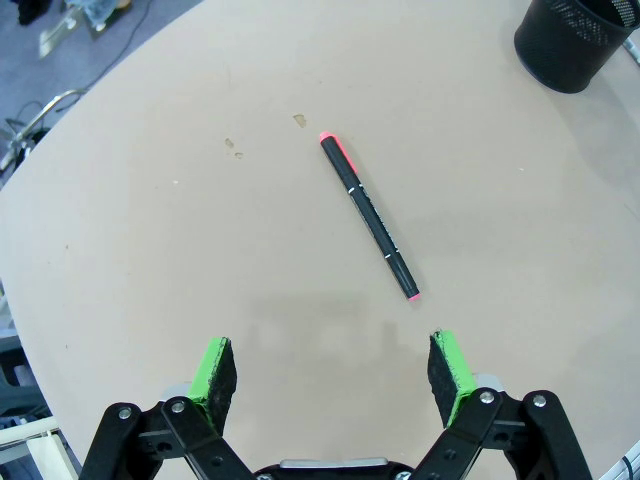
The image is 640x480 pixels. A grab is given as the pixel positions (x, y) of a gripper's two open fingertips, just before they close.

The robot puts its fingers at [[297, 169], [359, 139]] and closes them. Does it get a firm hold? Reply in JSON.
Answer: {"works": false, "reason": "off_balance"}

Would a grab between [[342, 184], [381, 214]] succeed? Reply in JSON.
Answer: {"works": false, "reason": "slips"}

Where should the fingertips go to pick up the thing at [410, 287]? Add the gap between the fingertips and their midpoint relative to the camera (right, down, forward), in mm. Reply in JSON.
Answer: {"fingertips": [[348, 225], [390, 201]], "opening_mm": 34, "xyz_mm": [35, -22, 249]}

